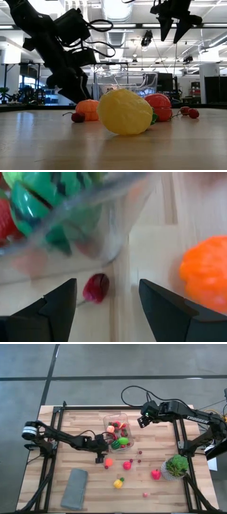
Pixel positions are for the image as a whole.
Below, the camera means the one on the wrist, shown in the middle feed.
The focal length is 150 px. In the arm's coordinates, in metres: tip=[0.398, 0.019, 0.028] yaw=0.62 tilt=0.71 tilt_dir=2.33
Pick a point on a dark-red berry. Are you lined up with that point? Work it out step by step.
Dark-red berry: at (97, 287)
Spot straight below the gripper: (109, 288)
Gap right in the image ≈ -0.009 m
Gap up in the image ≈ -0.001 m
Image right, in the arm's axes = (cos(yaw), sin(yaw)) = (cos(0.62), sin(0.62)) = (0.814, 0.581)
Image up, in the arm's axes = (-sin(yaw), cos(yaw)) = (-0.581, 0.814)
Move = gap right × image right + gap up × image up = -0.009 × (0.814, 0.581) + (-0.001) × (-0.581, 0.814) = (-0.007, -0.006) m
Goal = tip + move = (0.398, 0.019) + (-0.007, -0.006) = (0.391, 0.013) m
Distance to move = √((-0.007)² + (-0.006)²) = 0.009 m
Lined up (within 0.02 m)? 0.009 < 0.02, so yes
